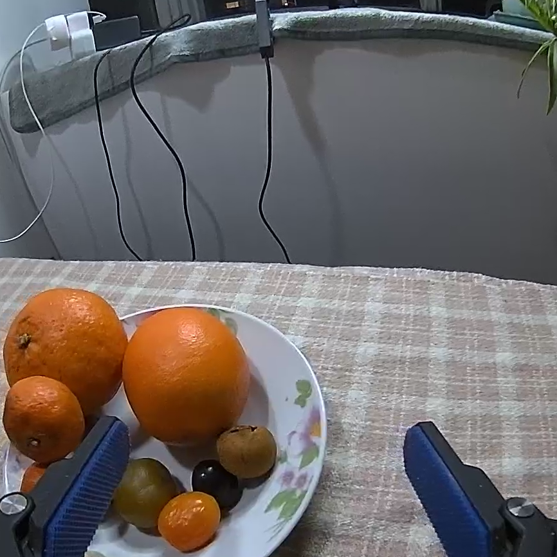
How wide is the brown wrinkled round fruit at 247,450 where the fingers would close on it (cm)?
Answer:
2.7
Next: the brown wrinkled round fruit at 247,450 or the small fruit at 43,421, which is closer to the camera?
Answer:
small fruit
